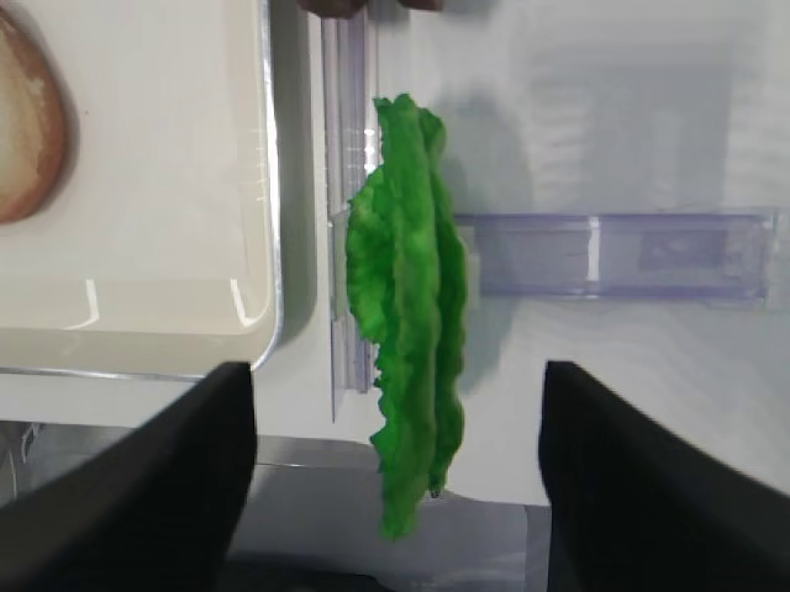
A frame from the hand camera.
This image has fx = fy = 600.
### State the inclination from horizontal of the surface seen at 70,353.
64 deg.

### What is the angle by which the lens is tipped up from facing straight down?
17 deg.

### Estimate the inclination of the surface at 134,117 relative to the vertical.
89 deg.

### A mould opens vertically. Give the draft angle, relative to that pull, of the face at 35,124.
74 deg.

